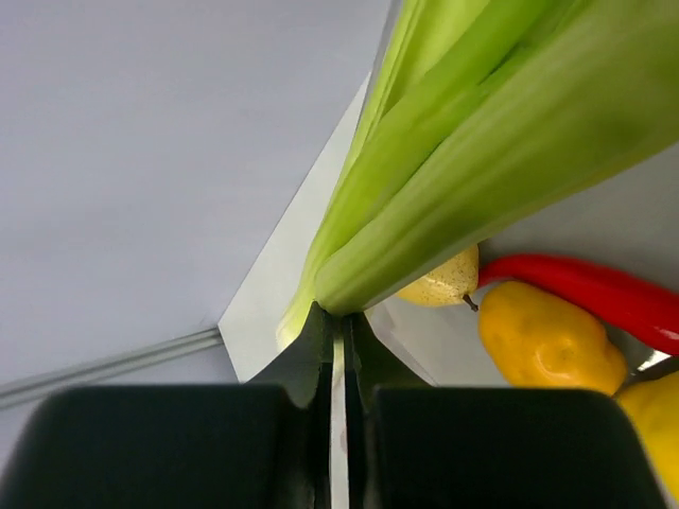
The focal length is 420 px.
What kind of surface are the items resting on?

A pale, white or grey surface.

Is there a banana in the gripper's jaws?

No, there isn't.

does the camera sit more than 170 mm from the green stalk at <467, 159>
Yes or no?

no

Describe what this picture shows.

A dark two-fingered gripper is at the end of a bunch of green celery-like stalks, with yellow items and a long red pepper lying nearby on a pale surface.

